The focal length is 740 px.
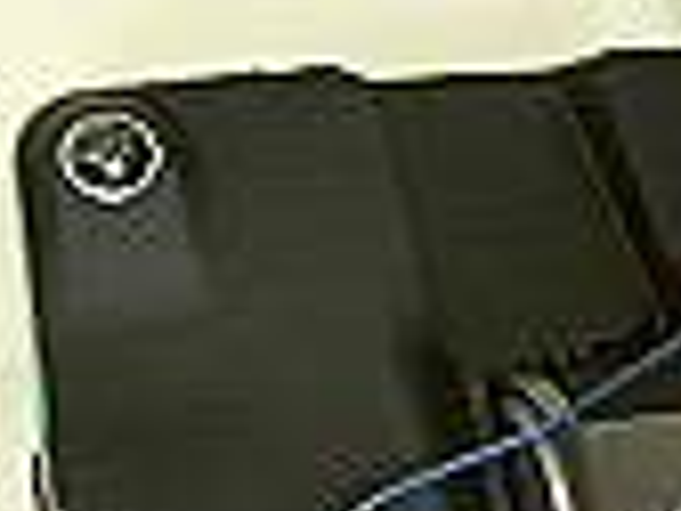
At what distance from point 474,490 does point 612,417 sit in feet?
0.35

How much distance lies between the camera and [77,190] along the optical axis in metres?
0.46

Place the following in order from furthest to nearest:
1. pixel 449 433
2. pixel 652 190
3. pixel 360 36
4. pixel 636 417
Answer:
pixel 360 36 → pixel 652 190 → pixel 449 433 → pixel 636 417

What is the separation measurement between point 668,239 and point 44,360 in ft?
1.36

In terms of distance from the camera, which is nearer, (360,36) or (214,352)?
(214,352)

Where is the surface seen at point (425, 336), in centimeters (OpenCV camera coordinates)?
(5.3, 5.0, 45.5)

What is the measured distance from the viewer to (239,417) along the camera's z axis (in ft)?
1.43

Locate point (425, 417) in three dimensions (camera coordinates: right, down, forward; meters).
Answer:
(0.050, 0.096, 0.435)

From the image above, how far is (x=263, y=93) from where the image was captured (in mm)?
500

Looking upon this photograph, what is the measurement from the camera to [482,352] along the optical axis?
489mm

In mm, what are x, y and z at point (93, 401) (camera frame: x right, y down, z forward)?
(-131, 79, 435)

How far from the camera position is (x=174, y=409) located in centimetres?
43.7

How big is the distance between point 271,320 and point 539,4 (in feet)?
2.14

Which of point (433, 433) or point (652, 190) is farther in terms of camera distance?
point (652, 190)

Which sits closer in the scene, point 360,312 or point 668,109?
point 360,312

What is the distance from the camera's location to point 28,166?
45.9 cm

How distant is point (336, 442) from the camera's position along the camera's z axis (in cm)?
43.2

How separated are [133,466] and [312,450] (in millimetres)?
94

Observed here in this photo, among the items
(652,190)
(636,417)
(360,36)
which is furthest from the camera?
(360,36)

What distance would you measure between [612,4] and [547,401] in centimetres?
72.8

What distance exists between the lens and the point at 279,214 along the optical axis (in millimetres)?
476

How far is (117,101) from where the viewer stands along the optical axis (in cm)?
47.5

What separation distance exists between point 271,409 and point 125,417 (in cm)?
7.7
